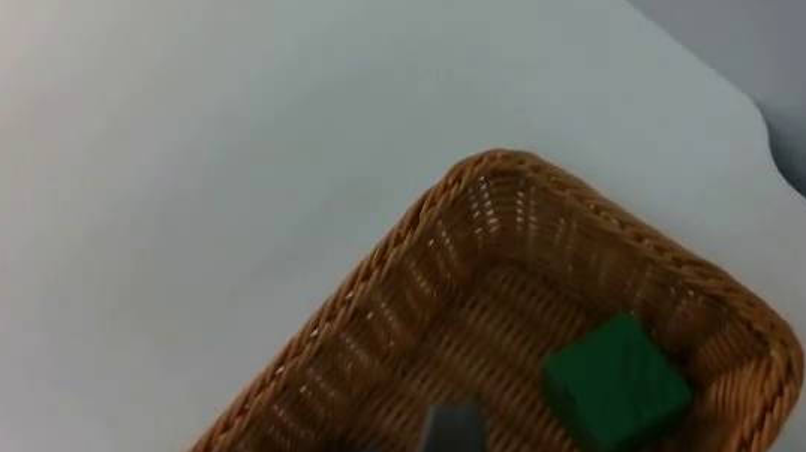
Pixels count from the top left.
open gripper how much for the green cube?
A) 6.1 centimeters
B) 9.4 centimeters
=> A
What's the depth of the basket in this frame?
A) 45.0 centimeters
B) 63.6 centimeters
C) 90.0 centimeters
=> A
